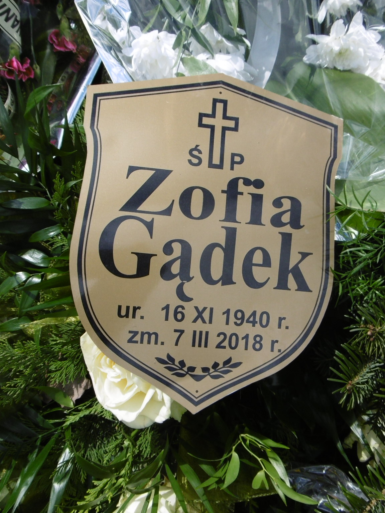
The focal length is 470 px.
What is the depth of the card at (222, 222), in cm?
37.1
